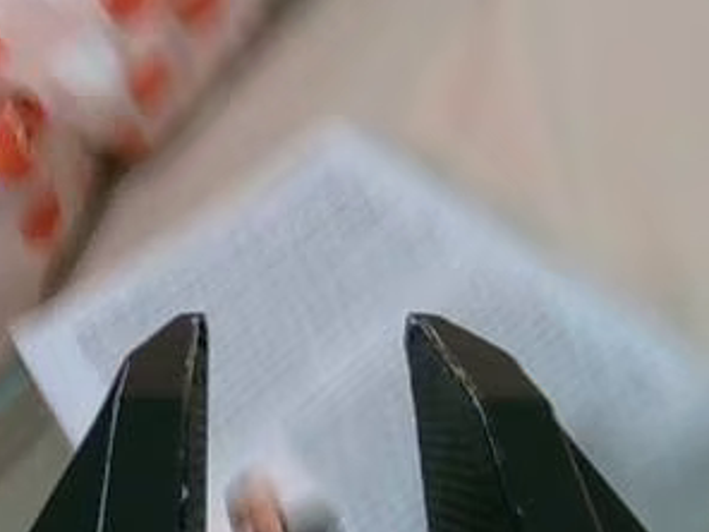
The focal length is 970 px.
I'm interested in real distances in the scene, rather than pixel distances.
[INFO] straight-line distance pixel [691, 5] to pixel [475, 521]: 0.271 metres
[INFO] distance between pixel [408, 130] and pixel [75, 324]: 0.136 metres
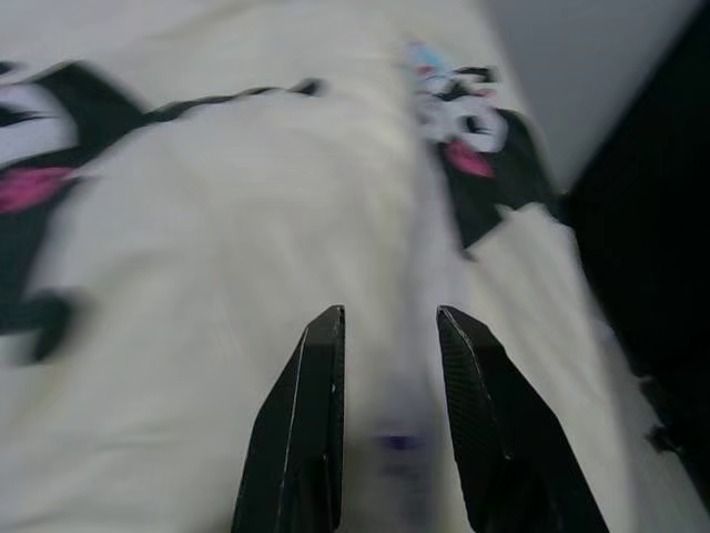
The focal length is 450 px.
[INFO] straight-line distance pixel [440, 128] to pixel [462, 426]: 0.350 metres
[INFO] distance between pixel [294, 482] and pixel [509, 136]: 0.411 metres
